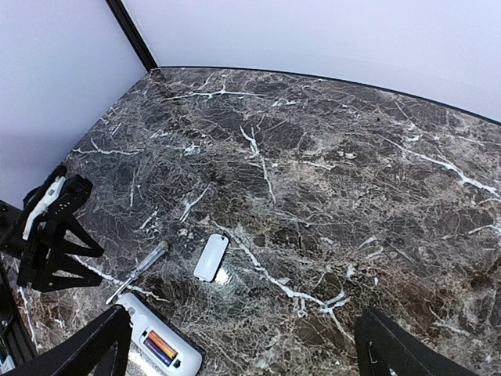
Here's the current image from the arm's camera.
Q1. If one sentence says the small white plastic remote control at (x=167, y=350) is not left of centre and another says the small white plastic remote control at (x=167, y=350) is not right of centre, which sentence is correct, the first or the second?
A1. The second

Q2. To centre the small white plastic remote control at (x=167, y=350) in the photo, should the camera be panned left or right?
A2. Left

